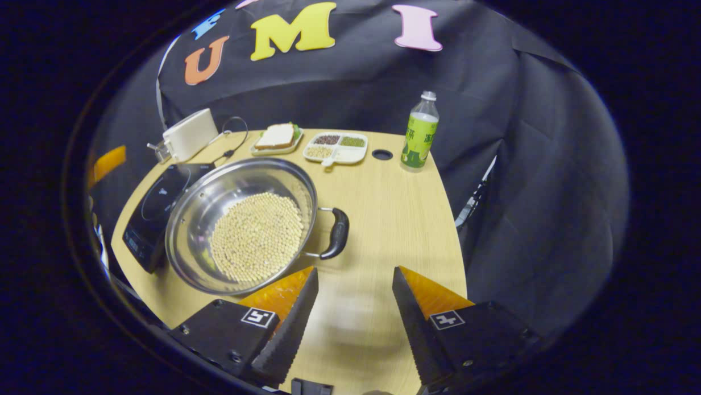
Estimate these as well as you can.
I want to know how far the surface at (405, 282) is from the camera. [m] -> 0.113m.
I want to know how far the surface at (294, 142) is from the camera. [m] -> 0.501m.
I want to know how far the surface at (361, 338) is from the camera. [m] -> 0.167m.
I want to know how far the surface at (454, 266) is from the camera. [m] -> 0.242m.
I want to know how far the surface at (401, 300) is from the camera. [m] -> 0.110m.
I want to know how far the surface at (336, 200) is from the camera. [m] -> 0.355m.
